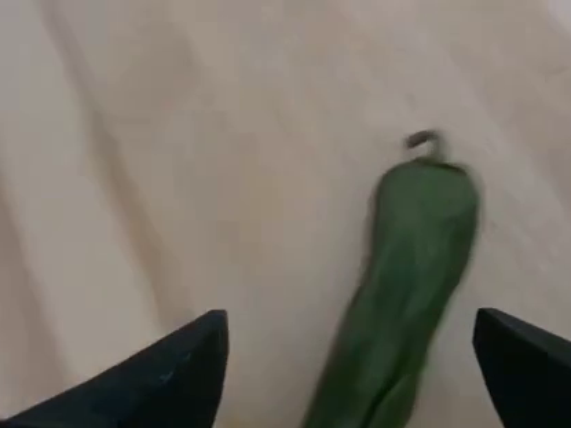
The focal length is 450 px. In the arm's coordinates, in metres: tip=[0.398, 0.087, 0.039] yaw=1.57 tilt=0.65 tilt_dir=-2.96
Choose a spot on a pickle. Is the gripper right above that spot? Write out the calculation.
Pickle: pixel (395, 310)
Going straight down, the gripper lands at: (353, 334)
Offset right in the picture ≈ 0.013 m
Offset up in the picture ≈ 0.007 m
Picture right, in the arm's axes = (cos(yaw), sin(yaw)) = (cos(1.57), sin(1.57)) = (0.001, 1.000)
Picture up, in the arm's axes = (-sin(yaw), cos(yaw)) = (-1.000, 0.001)
Move = offset right × picture right + offset up × picture up = 0.013 × (0.001, 1.000) + 0.007 × (-1.000, 0.001) = (-0.007, 0.013) m
New position = tip + move = (0.398, 0.087) + (-0.007, 0.013) = (0.391, 0.100) m
Distance to move = √((-0.007)² + 0.013²) = 0.015 m
Lined up (within 0.02 m)? 0.015 < 0.02, so yes
